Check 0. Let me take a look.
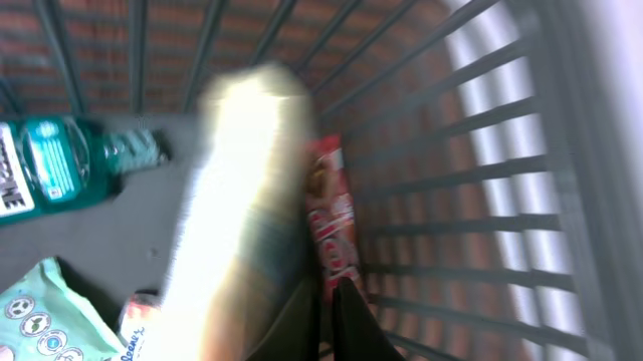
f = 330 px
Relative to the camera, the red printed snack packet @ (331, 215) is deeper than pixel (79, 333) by 0.11 meters.
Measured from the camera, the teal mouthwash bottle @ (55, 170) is 0.21 meters away.
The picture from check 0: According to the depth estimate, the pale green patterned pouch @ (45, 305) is 0.21 meters from the camera.
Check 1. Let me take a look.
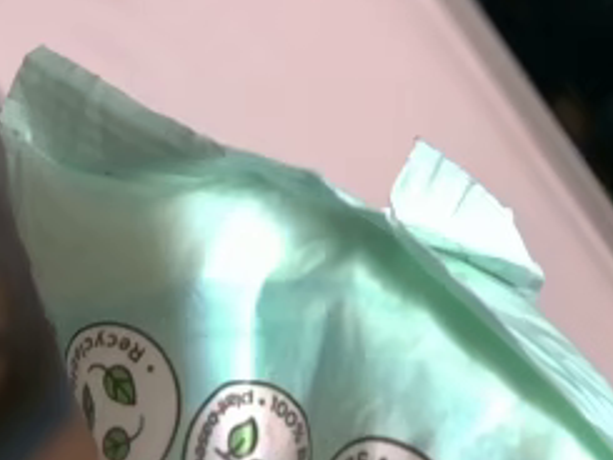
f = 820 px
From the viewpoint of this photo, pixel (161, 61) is 0.59 meters away.
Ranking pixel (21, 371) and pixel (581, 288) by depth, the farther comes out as pixel (581, 288).
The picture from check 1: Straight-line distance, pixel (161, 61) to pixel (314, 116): 0.12 meters.
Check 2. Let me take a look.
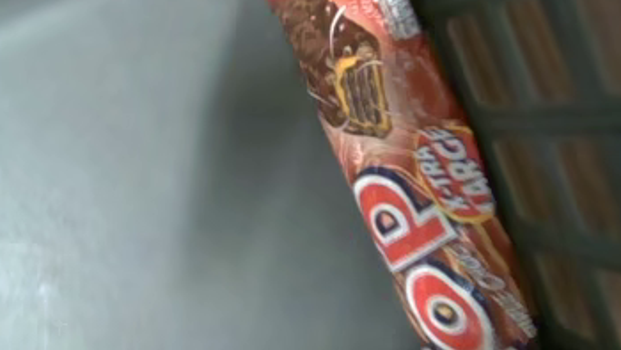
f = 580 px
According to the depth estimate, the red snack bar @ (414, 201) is 0.18 meters from the camera.
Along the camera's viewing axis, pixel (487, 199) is 0.17 meters out.
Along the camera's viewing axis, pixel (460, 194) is 0.17 meters out.
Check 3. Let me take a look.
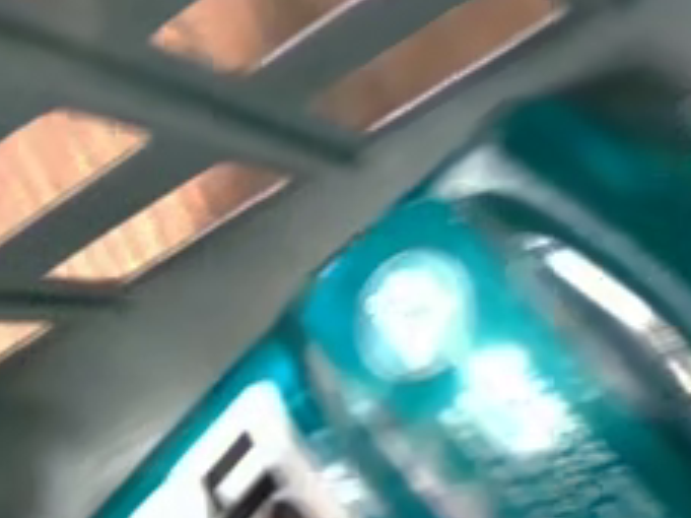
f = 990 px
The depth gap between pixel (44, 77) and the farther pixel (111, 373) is 0.06 meters.
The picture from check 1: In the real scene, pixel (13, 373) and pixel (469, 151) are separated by 0.42 meters, point to point.
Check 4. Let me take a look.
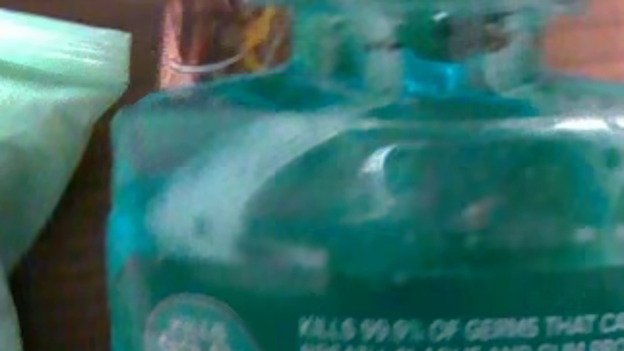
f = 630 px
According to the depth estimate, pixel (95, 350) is 0.11 meters from the camera.
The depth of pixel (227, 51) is 0.11 meters.
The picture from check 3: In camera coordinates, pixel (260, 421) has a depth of 0.11 meters.
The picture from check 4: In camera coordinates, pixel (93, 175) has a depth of 0.11 meters.
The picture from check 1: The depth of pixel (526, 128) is 0.63 meters.
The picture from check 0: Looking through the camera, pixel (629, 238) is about 0.16 meters away.
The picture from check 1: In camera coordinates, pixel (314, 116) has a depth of 0.61 meters.
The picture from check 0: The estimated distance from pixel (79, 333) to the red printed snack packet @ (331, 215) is 0.21 meters.
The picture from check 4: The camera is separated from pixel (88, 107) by 0.10 meters.
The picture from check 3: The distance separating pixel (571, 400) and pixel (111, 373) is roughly 0.08 meters.
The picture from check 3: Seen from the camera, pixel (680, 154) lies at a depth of 0.10 meters.
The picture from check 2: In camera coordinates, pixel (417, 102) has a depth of 0.17 meters.
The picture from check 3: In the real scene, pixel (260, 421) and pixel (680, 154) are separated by 0.05 meters, point to point.
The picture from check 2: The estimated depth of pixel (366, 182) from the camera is 0.19 meters.
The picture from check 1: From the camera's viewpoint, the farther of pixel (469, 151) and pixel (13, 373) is pixel (469, 151).
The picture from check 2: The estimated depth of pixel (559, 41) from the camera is 0.13 meters.
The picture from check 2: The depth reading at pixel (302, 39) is 0.18 meters.
